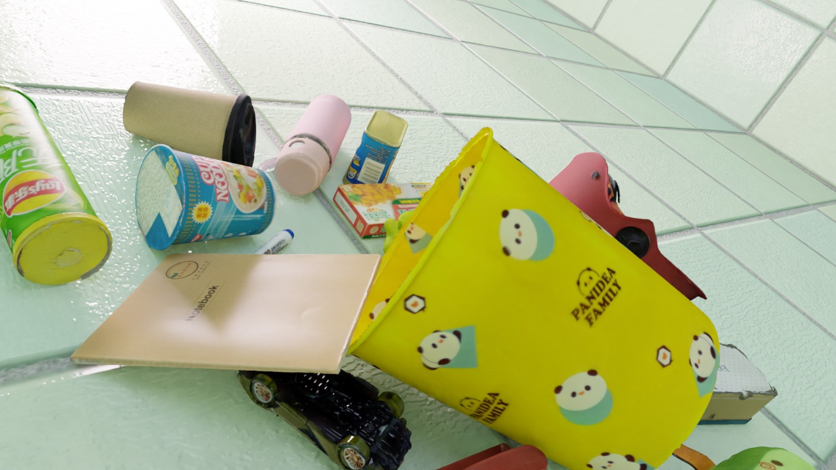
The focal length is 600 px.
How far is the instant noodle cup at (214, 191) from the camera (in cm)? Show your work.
Edges: (135, 199), (275, 199)
Actual span across the line of sight ≈ 13.9 cm
Apparent span = 275 - 135 = 140 px
Distance from the camera = focal length × actual span / apparent span = 600 × 13.9 / 140 = 59.6 cm
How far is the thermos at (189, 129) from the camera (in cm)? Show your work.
Edges: (122, 115), (256, 131)
Actual span across the line of sight ≈ 15.7 cm
Apparent span = √((256 - 122)² + (131 - 115)²) = 135 px
Distance from the camera = focal length × actual span / apparent span = 600 × 15.7 / 135 = 69.8 cm
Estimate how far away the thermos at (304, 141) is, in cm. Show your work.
Edges: (346, 104), (280, 187)
Actual span across the line of sight ≈ 14.0 cm
Apparent span = √((346 - 280)² + (187 - 104)²) = 106 px
Distance from the camera = focal length × actual span / apparent span = 600 × 14.0 / 106 = 79.2 cm
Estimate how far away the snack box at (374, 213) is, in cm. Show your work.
Edges: (336, 190), (430, 187)
Actual span across the line of sight ≈ 12.2 cm
Apparent span = √((430 - 336)² + (190 - 187)²) = 94 px
Distance from the camera = focal length × actual span / apparent span = 600 × 12.2 / 94 = 77.9 cm
